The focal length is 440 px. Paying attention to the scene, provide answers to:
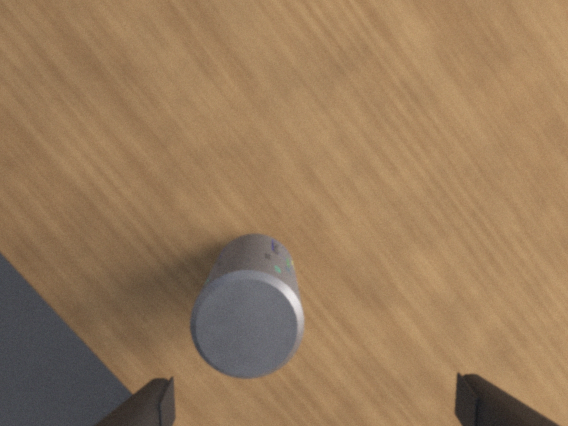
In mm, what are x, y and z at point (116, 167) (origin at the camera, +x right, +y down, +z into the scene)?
(-135, -37, 356)

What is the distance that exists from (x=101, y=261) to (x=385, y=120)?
262mm

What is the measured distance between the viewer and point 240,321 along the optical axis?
24.9 cm

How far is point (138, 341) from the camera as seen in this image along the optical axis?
0.377m

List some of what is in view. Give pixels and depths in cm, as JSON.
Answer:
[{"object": "can", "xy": [249, 309], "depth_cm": 24.9}]

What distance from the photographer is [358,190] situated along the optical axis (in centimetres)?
36.4

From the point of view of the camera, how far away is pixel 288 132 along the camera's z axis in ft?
1.168

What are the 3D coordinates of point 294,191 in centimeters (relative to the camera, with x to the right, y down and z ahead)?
(0.9, -1.8, 36.3)

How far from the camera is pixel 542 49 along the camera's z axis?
35.2 centimetres

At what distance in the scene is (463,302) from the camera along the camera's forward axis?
0.380 m

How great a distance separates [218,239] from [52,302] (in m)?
0.148

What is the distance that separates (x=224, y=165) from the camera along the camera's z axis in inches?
14.10

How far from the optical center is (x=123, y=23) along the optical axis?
0.341 metres

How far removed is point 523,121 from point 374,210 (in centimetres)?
14.4

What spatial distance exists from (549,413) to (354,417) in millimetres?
180
